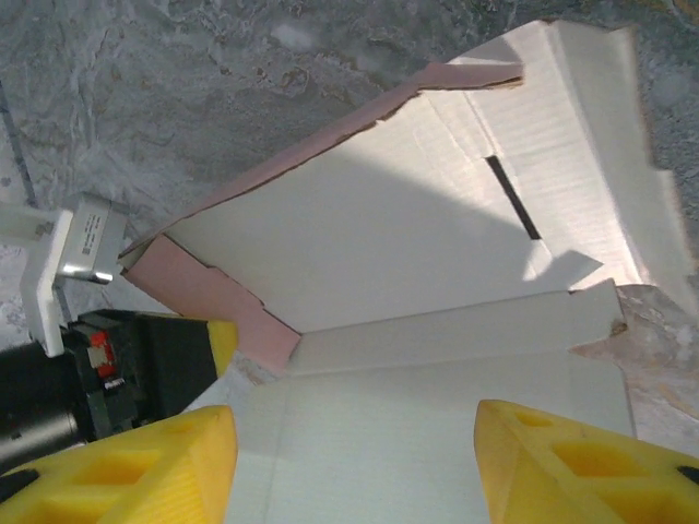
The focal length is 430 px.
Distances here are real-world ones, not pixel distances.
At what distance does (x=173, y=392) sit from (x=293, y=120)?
0.18m

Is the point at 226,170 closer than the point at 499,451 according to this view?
No

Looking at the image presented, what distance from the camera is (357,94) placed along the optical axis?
9.70 inches

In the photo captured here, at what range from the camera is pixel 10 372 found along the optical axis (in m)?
0.18

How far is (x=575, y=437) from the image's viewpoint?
72 mm

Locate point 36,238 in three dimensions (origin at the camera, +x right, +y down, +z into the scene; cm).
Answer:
(-15.1, -1.2, 20.3)

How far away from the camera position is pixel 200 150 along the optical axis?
0.33m

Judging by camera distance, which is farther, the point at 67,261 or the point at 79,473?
the point at 67,261

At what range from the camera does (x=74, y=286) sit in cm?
52.1

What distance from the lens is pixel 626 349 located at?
0.663ft

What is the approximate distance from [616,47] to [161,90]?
1.032ft

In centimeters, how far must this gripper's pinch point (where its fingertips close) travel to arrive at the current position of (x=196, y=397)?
17.5

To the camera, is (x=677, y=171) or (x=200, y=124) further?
(x=200, y=124)

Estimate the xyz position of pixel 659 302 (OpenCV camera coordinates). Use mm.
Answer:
(139, 18, 190)

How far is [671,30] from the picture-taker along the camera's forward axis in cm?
16.6

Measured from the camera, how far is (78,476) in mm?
64

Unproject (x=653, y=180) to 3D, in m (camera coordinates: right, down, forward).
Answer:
(0.129, -0.035, 0.180)

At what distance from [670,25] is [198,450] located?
8.54 inches

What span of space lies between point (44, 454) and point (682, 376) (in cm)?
29.1

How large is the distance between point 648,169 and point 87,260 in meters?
0.26

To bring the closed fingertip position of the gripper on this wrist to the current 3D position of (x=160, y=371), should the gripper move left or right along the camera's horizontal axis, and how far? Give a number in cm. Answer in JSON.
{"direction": "left", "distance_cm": 10.2}

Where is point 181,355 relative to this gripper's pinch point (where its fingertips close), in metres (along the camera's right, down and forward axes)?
(-0.094, 0.016, 0.140)

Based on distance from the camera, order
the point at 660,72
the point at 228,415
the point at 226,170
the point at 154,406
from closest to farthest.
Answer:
the point at 228,415, the point at 660,72, the point at 154,406, the point at 226,170

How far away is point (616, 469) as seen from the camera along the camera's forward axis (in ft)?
0.23

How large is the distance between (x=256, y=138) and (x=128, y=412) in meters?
0.19

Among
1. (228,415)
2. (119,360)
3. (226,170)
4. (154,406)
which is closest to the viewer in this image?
(228,415)

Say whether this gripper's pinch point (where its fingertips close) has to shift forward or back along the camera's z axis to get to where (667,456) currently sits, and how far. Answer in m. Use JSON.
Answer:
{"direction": "back", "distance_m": 0.028}
